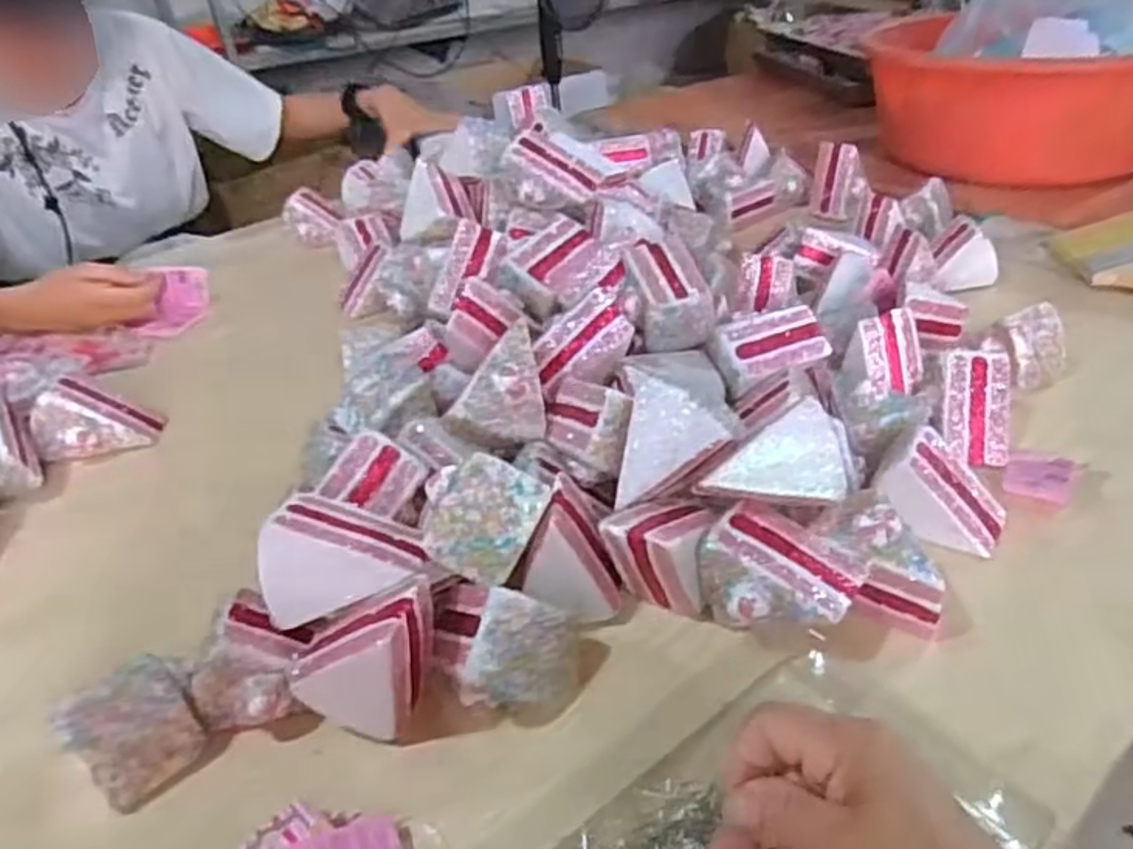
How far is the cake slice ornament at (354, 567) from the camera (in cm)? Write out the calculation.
Endpoints: (263, 600), (418, 531)
Physical size ≈ 9.6 cm
Size in pixels = √((418 - 263)² + (600 - 531)²) = 170 px
Focal length ≈ 870 px
Depth = focal length × physical size / size in pixels = 870 × 9.6 / 170 = 49.1 cm
